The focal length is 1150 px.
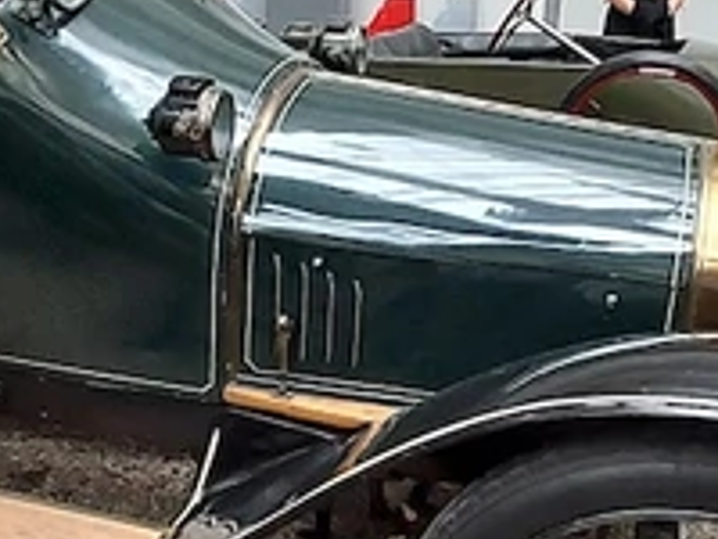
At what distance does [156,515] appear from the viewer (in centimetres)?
248

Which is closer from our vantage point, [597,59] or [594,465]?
[594,465]

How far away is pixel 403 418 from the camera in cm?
160

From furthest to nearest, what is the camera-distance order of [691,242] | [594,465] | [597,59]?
1. [597,59]
2. [691,242]
3. [594,465]

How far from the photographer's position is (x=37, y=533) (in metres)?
1.67

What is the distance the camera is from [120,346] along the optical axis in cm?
188

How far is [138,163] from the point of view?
5.73 feet

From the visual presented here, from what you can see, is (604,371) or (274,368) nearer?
(604,371)

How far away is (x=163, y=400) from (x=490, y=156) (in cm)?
66

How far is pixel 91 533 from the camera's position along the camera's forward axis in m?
1.69

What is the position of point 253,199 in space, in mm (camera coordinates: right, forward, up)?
(-174, 1754, 105)

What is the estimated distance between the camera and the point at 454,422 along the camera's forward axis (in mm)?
1498

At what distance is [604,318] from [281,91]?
2.02 feet

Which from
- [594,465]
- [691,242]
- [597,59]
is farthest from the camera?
[597,59]

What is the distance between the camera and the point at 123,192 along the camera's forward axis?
5.77 feet

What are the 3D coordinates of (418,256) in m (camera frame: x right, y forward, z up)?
(0.07, 1.73, 0.02)

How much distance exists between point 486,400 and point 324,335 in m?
0.36

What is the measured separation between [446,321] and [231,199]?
1.22 feet

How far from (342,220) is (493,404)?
395 mm

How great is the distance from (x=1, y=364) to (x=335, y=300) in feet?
2.13

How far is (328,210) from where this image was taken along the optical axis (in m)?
1.75

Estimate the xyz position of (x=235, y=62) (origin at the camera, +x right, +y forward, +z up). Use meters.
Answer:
(-0.22, 1.91, 0.34)

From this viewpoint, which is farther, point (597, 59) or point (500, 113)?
point (597, 59)
